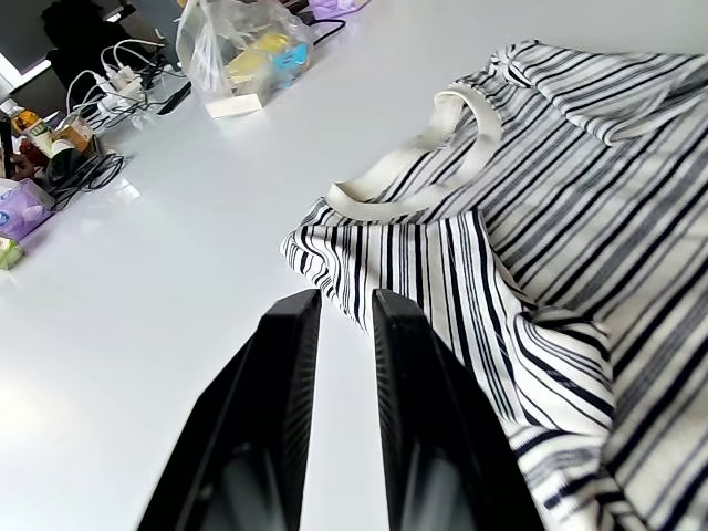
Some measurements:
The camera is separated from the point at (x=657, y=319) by 13 cm.
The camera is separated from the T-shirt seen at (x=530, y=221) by 19 cm.
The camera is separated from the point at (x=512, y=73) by 28 cm.
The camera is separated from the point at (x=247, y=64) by 50 cm.
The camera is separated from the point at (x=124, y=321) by 29 cm.
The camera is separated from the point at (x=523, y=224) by 19 cm.
